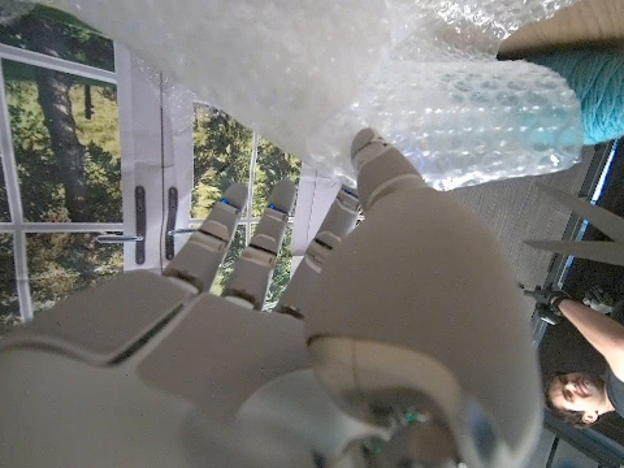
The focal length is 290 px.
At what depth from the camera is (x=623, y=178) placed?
1.13 metres

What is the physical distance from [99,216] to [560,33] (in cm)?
64.4

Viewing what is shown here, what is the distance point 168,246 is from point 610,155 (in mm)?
1706

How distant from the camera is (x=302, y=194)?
68.0 cm

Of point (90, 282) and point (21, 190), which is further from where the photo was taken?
point (90, 282)

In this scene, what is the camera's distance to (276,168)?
2.038ft

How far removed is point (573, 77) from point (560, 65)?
1.03 inches

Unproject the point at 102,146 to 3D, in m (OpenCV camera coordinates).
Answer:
(-0.303, -0.117, 0.448)

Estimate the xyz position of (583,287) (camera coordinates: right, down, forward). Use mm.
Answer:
(1463, 268, 1445)

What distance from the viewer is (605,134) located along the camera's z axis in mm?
326

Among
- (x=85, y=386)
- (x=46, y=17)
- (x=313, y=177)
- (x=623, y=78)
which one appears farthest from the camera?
(x=313, y=177)

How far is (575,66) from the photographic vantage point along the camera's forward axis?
1.083 ft

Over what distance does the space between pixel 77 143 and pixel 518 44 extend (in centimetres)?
60.4

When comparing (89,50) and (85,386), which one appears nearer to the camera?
(85,386)

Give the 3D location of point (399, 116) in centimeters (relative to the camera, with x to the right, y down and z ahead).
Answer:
(4.2, -5.2, 13.6)

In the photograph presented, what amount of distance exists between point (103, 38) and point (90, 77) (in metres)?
0.05

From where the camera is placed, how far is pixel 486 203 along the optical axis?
170.1 centimetres

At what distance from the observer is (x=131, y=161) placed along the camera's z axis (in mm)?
473

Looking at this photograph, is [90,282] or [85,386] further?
[90,282]

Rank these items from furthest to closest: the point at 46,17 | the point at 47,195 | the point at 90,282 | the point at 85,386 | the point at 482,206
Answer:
the point at 482,206
the point at 90,282
the point at 47,195
the point at 46,17
the point at 85,386

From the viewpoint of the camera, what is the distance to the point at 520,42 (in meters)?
0.35

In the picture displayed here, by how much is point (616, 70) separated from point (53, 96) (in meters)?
0.68

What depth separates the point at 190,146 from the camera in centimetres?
51.2
